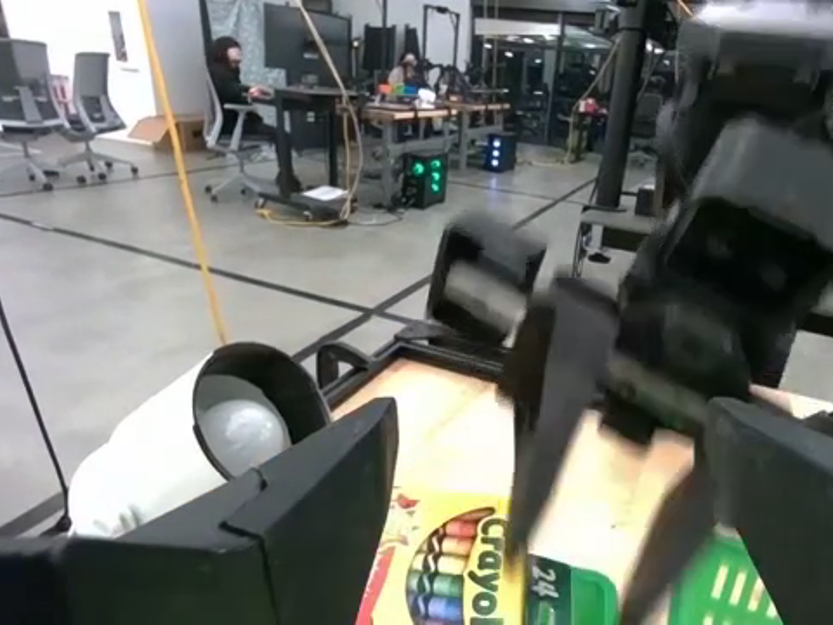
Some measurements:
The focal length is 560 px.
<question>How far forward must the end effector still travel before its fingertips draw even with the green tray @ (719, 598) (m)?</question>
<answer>0.076 metres</answer>
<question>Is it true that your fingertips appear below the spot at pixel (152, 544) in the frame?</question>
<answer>No</answer>
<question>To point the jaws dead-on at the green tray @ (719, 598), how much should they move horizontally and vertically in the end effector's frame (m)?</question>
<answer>Right by 0.077 metres, then down by 0.127 metres</answer>
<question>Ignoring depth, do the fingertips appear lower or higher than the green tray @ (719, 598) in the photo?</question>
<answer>Higher</answer>
